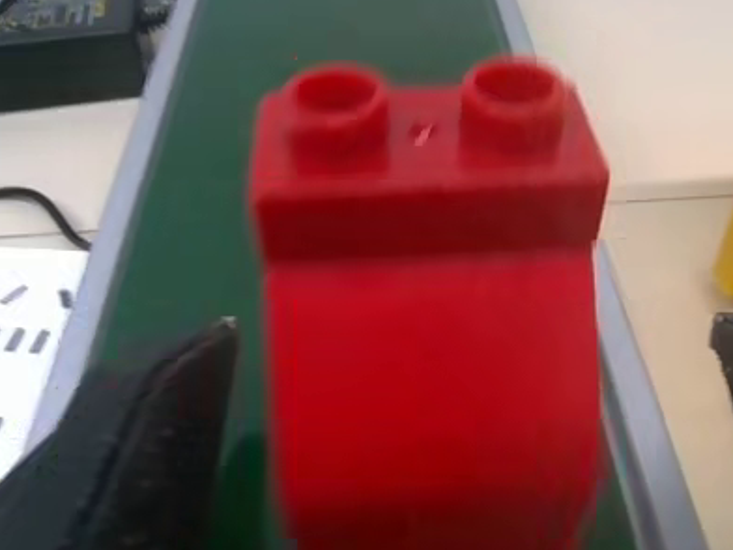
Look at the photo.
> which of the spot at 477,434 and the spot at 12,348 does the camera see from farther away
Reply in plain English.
Of the spot at 477,434 and the spot at 12,348, the more remote from the camera is the spot at 12,348.
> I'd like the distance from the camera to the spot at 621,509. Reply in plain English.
The scene depth at the spot at 621,509 is 4.2 inches.
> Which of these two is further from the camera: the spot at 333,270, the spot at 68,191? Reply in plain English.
Measured from the camera, the farther of the spot at 333,270 and the spot at 68,191 is the spot at 68,191.
